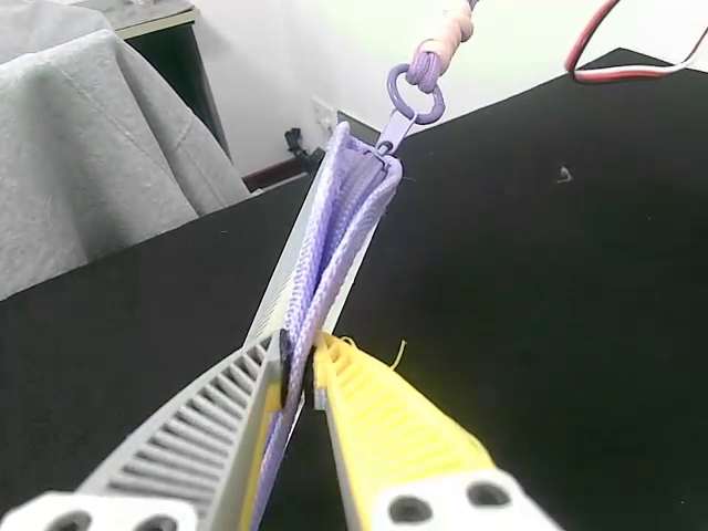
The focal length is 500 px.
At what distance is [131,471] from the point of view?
8.3cm

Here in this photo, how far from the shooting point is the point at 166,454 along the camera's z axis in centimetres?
8.7

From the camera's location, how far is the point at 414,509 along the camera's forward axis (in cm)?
7.5

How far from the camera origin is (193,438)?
0.09 m

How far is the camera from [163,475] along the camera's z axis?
0.08m
